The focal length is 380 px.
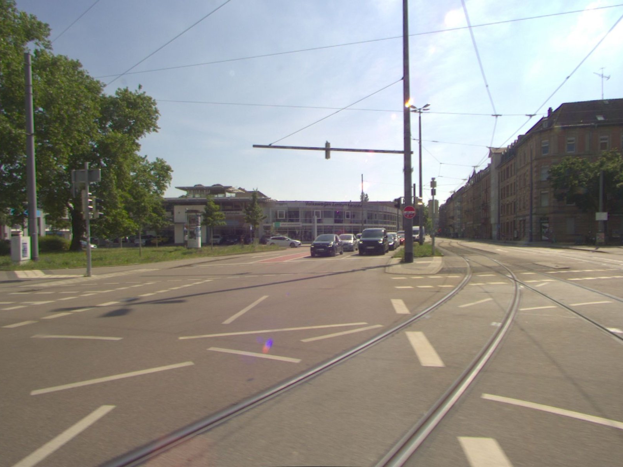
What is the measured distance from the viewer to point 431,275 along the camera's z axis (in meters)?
13.5

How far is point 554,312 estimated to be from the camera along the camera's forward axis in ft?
24.2

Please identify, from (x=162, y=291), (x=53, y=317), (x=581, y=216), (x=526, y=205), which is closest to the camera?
(x=53, y=317)

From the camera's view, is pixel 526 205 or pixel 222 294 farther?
pixel 526 205

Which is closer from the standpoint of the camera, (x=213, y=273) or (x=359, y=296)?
(x=359, y=296)

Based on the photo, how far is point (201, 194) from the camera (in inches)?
2871

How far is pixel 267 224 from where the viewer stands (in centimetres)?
6767

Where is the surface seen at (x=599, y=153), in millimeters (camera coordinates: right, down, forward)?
(39115, -10371, 51834)

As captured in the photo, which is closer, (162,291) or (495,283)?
(162,291)

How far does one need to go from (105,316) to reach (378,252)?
67.7 feet

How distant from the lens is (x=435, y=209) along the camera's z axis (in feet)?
80.7

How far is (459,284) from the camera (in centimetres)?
1144

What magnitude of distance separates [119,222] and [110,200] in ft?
28.1

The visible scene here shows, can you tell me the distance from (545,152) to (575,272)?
51.9 meters

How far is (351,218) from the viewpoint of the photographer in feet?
238

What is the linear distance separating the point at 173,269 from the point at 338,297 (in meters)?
12.0

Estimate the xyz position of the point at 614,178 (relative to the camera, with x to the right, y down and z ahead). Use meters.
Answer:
(33.42, -5.85, 42.08)

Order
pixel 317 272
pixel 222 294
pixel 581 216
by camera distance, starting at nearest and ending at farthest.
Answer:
pixel 222 294 → pixel 317 272 → pixel 581 216

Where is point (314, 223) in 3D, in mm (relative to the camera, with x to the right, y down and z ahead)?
(439, -1723, 66825)

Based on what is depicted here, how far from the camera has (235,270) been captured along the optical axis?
17.2 metres

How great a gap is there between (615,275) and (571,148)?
175 feet

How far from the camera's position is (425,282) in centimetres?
1185

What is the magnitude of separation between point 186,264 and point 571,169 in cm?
4450
